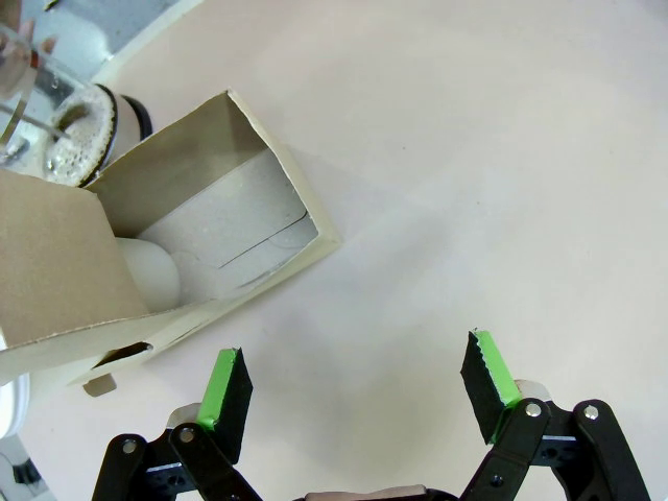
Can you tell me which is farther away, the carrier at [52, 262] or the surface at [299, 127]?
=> The surface at [299, 127] is further.
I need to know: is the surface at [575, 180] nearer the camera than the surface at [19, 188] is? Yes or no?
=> No
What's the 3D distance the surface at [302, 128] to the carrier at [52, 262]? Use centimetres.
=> approx 18.6 centimetres
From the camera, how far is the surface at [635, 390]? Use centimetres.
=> I'd say 20.4 centimetres.
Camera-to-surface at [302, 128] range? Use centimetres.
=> Close to 25.3 centimetres.
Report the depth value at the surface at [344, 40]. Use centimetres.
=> It's roughly 25.4 centimetres from the lens.
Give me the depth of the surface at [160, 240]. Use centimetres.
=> 26.3 centimetres.
